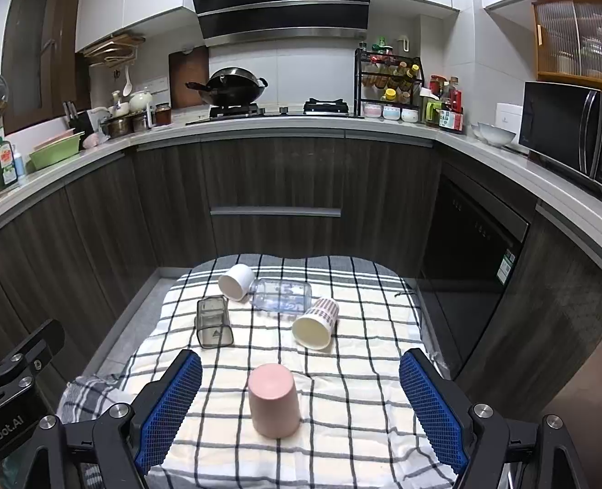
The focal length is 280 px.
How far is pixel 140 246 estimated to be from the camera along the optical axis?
126.5 cm

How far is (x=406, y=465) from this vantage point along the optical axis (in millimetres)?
281

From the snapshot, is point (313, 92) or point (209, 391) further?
point (313, 92)

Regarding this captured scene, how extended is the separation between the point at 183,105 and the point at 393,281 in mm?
1609

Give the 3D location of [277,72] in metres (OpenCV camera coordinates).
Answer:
(-0.134, -1.005, 1.422)

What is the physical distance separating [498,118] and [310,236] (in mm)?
1020

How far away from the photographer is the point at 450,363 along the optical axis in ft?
2.733

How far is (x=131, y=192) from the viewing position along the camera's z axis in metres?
1.164

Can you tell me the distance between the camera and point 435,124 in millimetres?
1091

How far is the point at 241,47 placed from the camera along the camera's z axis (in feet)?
4.399

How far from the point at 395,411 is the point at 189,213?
3.937ft

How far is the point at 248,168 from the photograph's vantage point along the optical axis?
115.1cm

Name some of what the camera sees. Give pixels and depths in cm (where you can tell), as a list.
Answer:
- checked cloth (342,419): 36.5 cm
- clear bottle (281,294)
- dark see-through cup (212,321)
- pink cup (274,406): 30.2 cm
- white cup (236,281): 58.7 cm
- striped paper cup (316,322): 47.3 cm

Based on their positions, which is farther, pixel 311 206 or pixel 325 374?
pixel 311 206

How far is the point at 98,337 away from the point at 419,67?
6.388 ft

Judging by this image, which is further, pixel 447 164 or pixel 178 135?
pixel 178 135

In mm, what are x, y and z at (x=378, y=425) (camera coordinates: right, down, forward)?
(120, 271, 351)

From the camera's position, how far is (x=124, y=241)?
1133mm
